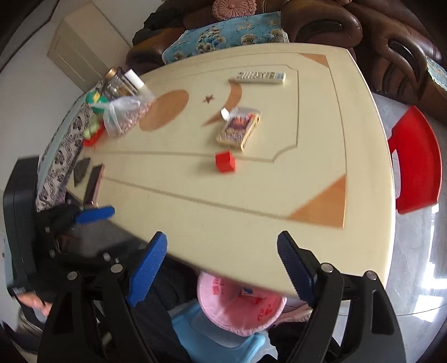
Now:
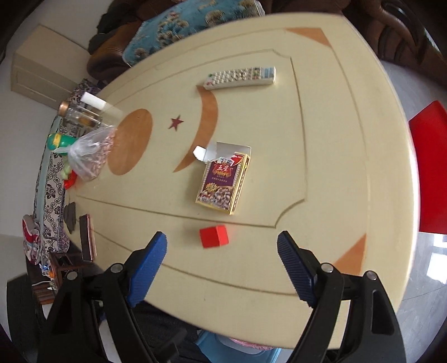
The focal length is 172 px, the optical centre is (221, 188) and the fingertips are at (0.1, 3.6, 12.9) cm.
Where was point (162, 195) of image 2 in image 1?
[187, 141]
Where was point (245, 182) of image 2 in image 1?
[254, 133]
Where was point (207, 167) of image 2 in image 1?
[229, 120]
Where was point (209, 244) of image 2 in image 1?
[220, 168]
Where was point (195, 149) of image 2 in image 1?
[222, 110]
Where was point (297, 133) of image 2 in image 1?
[294, 110]
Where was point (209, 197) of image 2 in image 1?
[227, 136]
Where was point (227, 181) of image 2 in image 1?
[242, 127]
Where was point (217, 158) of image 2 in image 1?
[237, 115]
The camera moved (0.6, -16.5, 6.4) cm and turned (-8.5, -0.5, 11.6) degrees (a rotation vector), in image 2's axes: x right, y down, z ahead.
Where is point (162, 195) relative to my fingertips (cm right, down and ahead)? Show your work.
Same point in image 1: (187, 141)
Lens distortion: small
Corrected for the turn = (187, 141) rotated by (8.5, 0.5, -11.6) degrees = (175, 121)
Shift in y = 121 − 195 = -74 px
Pixels from centre = 121 − 188 = -67 px
Depth = (focal length × move down − pixels from centre × move ahead) ÷ shift = (172 × (-16.5) − (-67) × 6.4) ÷ (-74) = (-2838 − (-428.8)) ÷ (-74) = -2409.2 ÷ (-74) = 32.6 cm
Right of the camera ≈ -11.6 cm
Down from the camera ≈ 1.4 cm
From the fingertips = (right, down, depth) − fingertips = (-11.6, 1.4, 32.6) − (0.1, 3.6, 12.9) = (-11.7, -2.2, 19.7) cm
Would the fingertips close on that exact spot? no
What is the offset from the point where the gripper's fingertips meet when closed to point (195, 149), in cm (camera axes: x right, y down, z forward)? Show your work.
Same point in image 1: (222, 110)
Lens distortion: too large to triangulate
Depth ≈ 27.5 cm
Right of the camera ≈ -4.3 cm
Down from the camera ≈ -6.5 cm
From the fingertips = (right, down, depth) − fingertips = (-4.3, -6.5, 27.5) − (0.1, 3.6, 12.9) = (-4.4, -10.1, 14.6) cm
Would the fingertips close on that exact spot? no
